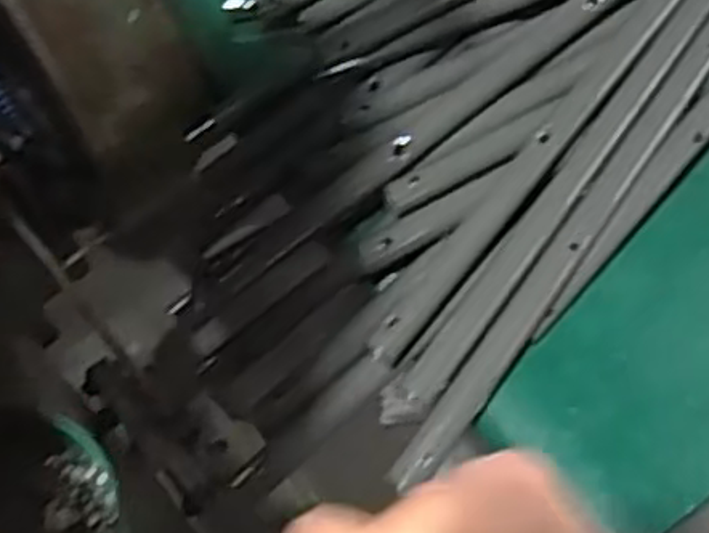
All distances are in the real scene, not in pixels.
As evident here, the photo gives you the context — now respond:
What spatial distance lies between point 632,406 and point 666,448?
27mm

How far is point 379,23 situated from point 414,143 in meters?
0.107

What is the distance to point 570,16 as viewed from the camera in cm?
58.7

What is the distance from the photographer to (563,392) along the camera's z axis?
0.525 m

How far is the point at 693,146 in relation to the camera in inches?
21.38

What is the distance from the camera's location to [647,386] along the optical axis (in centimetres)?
52.2

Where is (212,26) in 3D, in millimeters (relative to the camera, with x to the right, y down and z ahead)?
(-98, -168, 698)

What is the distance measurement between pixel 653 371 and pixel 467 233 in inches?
4.87

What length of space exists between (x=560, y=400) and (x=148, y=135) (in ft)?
0.957

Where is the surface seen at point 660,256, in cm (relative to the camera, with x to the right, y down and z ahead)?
(17.3, -0.6, 55.0)

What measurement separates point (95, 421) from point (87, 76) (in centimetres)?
52.9

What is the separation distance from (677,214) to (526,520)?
274 millimetres

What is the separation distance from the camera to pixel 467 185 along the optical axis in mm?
556

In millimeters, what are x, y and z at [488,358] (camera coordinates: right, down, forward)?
(69, 47, 512)

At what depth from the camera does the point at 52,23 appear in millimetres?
524

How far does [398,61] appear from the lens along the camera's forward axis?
0.622 meters

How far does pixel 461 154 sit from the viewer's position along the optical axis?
0.565 m

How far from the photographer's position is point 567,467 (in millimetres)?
508
